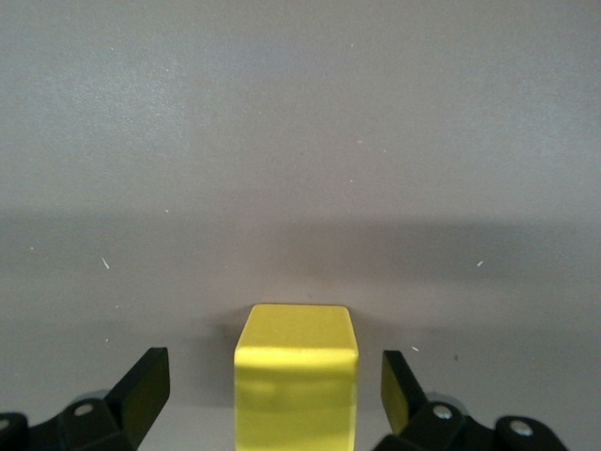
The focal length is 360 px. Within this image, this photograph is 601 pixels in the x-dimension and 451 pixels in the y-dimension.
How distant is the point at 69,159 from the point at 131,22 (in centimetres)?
7.3

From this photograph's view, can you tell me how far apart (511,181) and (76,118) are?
21.6 centimetres

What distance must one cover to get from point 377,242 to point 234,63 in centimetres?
11.1

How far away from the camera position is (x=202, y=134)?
17.6cm

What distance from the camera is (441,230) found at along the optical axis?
18.3cm

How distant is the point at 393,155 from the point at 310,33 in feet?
0.23

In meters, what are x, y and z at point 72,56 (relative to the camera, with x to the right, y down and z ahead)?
(-0.109, -0.081, 0.171)

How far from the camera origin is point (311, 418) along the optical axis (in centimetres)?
14.6

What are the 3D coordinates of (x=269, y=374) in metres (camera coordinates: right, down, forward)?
(-0.013, 0.059, 0.145)

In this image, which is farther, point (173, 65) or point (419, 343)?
point (419, 343)

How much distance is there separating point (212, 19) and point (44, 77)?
3.38 inches

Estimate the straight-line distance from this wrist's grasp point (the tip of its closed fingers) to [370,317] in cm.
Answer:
5.5

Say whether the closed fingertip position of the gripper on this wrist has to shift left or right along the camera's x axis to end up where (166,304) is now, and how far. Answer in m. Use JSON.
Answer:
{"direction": "left", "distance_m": 0.061}

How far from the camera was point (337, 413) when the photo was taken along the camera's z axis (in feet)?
0.48

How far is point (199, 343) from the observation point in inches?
7.66

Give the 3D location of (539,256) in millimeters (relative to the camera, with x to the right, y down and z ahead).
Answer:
(121, 15, 184)

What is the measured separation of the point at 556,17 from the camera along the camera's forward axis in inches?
6.52

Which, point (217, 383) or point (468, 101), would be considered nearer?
point (468, 101)

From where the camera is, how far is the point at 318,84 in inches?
6.76

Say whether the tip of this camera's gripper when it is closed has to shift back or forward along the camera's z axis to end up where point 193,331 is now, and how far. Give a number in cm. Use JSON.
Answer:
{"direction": "forward", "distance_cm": 3.0}

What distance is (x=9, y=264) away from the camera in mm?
188

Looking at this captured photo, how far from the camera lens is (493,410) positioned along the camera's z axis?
19.8cm

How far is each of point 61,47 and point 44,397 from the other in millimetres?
186

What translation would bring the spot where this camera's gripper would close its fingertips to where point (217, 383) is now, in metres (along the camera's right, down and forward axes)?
(-0.036, 0.026, 0.035)
